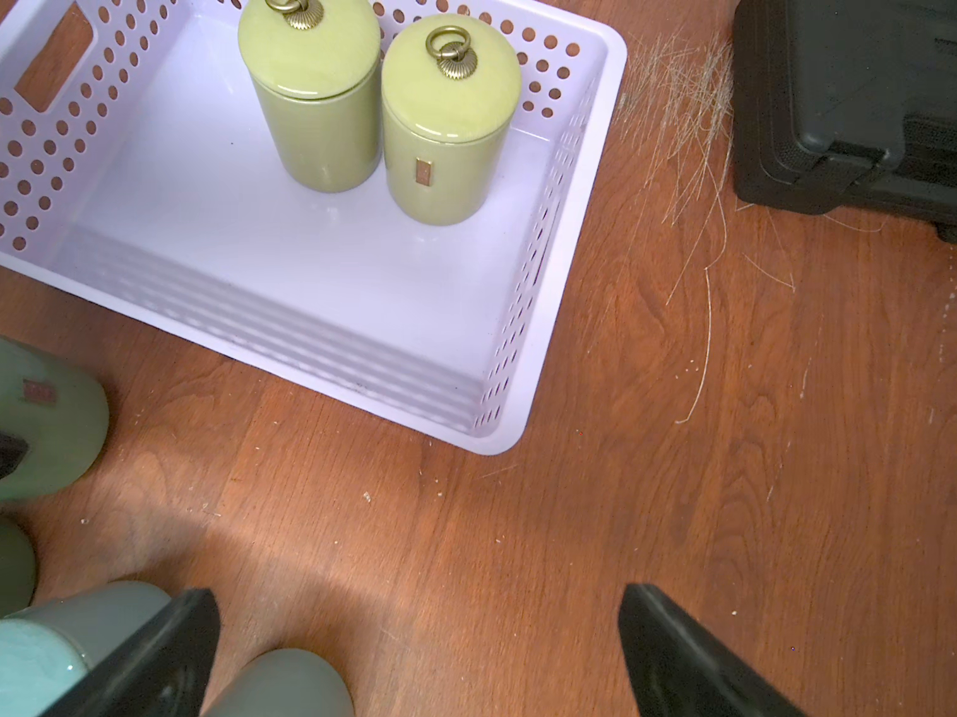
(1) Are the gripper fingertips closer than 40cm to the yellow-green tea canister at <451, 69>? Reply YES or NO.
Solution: YES.
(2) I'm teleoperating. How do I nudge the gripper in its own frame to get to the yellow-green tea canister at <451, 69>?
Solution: Right: 1.3cm, up: 12.1cm, forward: 20.6cm.
